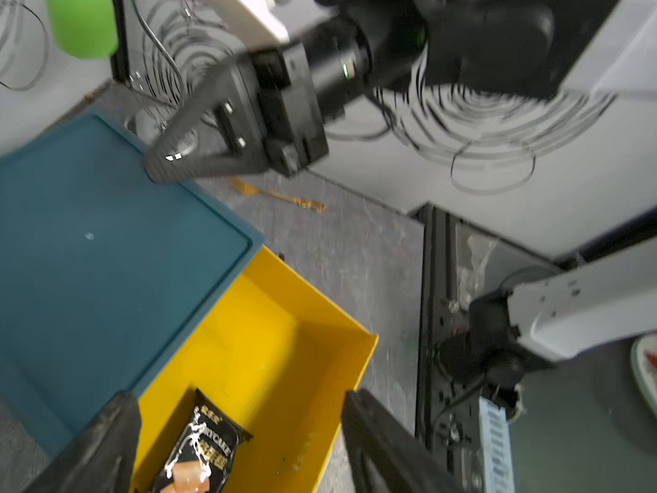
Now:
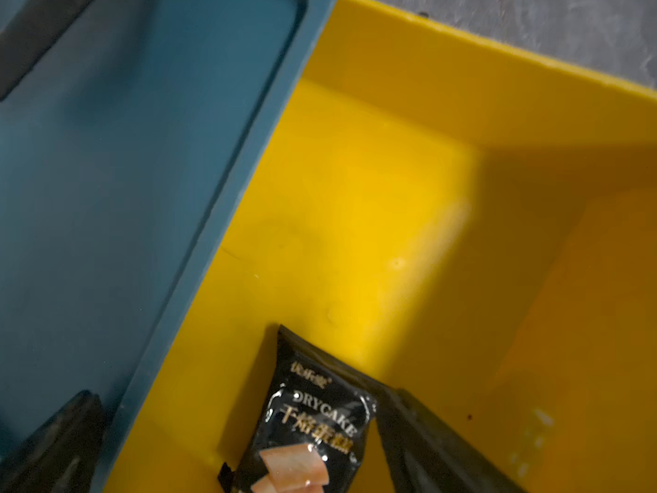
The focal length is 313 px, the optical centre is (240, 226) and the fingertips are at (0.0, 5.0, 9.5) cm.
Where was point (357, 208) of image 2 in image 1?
[245, 335]
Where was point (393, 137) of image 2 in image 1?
[265, 306]
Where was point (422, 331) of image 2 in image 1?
[268, 404]
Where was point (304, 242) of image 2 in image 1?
[216, 345]
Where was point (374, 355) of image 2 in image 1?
[243, 415]
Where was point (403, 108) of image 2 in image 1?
[271, 294]
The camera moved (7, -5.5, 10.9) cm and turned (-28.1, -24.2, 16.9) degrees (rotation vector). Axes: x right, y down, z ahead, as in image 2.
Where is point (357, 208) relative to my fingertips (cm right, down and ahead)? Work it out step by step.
Same point in image 1: (245, 335)
Lens distortion: small, but non-square pixels can throw off triangulation
Depth by eye ≈ 14.3 cm
Right of the camera = (x - centre x) · depth / focal length = (357 - 240) · 14.3 / 313 = 5.3 cm
Down from the camera = (y - centre y) · depth / focal length = (208 - 226) · 14.3 / 313 = -0.8 cm
Offset = (right, down, depth) - fingertips = (5.3, -0.8, 14.3) - (0.0, 5.0, 9.5) = (5.3, -5.8, 4.8) cm
Between the fingers? no
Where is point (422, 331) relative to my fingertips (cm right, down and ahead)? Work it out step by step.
Same point in image 1: (268, 404)
Lens distortion: small, but non-square pixels can throw off triangulation
Depth by eye ≈ 13.4 cm
Right of the camera ≈ 7.8 cm
Down from the camera ≈ 4.2 cm
Offset = (right, down, depth) - fingertips = (7.8, 4.2, 13.4) - (0.0, 5.0, 9.5) = (7.8, -0.8, 3.9) cm
Between the fingers? no
